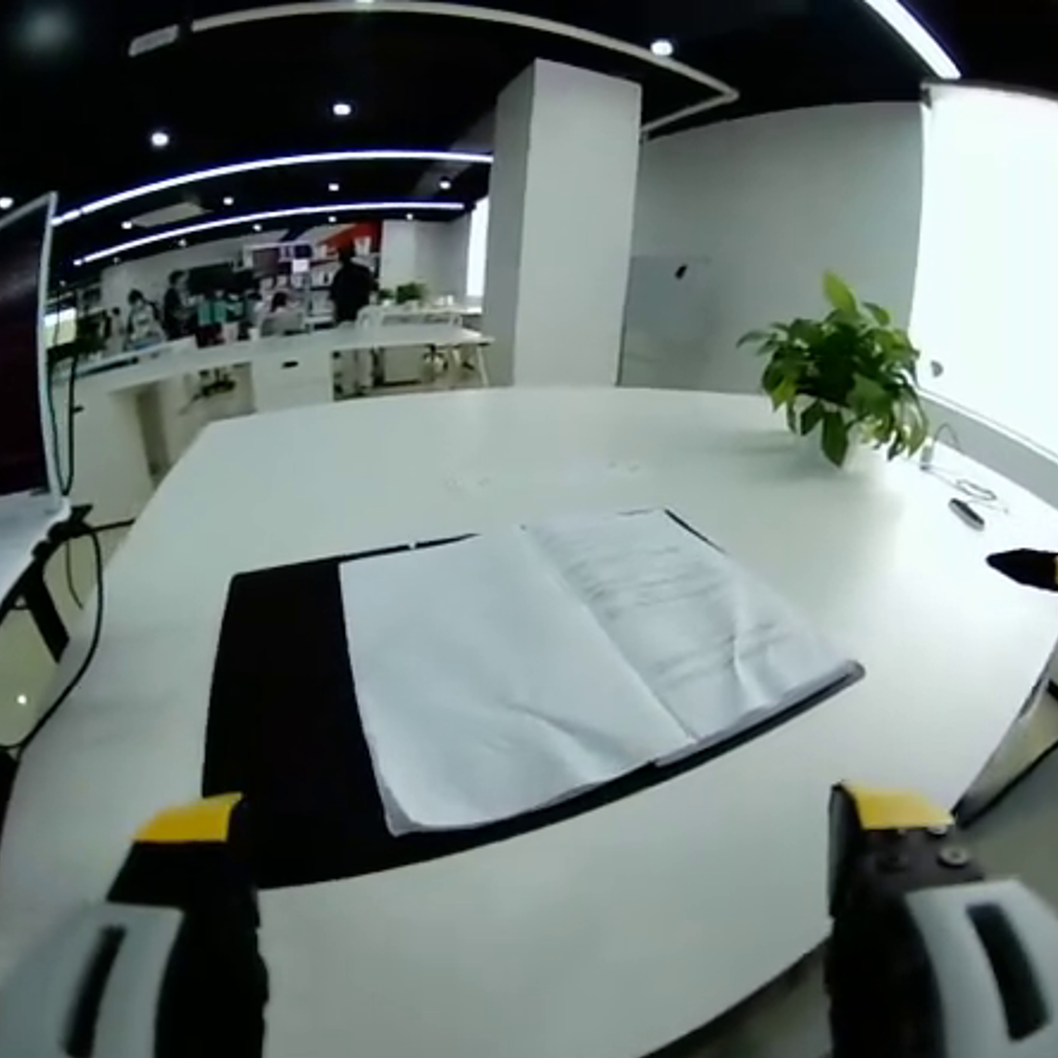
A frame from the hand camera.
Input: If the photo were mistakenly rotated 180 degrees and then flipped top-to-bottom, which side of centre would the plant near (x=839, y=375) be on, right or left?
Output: Left
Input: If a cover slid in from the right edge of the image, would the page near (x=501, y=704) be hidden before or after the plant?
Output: After
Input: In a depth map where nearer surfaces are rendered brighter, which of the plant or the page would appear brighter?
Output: The page
